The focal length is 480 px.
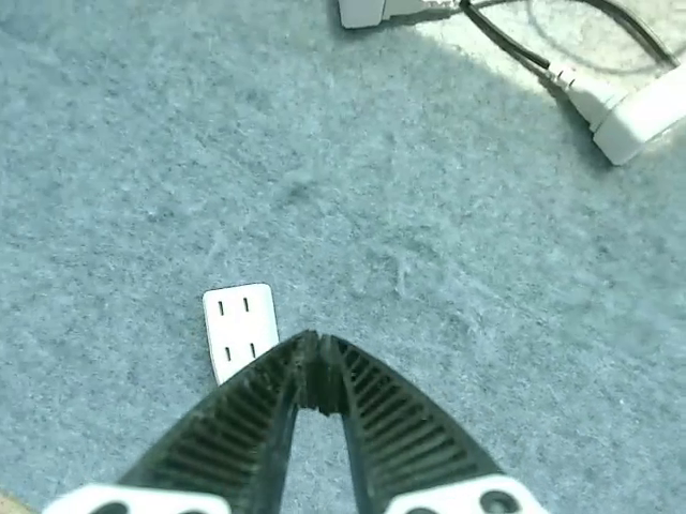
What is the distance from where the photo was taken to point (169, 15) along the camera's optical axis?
25.5 centimetres

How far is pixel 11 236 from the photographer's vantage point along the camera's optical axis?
0.823 ft

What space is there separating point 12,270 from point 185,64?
13.9 centimetres

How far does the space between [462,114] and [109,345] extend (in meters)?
0.22

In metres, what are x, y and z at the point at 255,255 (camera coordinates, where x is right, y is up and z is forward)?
(-0.051, 0.001, 0.248)

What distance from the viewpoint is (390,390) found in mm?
104

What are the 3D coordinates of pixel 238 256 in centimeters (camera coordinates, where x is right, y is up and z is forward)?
(-6.0, 0.1, 24.8)

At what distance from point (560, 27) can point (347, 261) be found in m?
0.16

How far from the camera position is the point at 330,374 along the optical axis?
4.44 inches

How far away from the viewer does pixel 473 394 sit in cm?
24.2

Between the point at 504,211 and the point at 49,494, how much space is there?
27.2 centimetres

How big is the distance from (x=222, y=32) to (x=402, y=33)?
0.09m

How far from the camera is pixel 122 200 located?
0.25m

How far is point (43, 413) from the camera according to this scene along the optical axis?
246 mm

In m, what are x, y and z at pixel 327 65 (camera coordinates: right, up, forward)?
(-0.015, 0.100, 0.252)

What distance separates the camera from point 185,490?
0.08 m

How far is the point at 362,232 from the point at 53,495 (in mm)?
206

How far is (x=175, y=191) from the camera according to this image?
250 millimetres
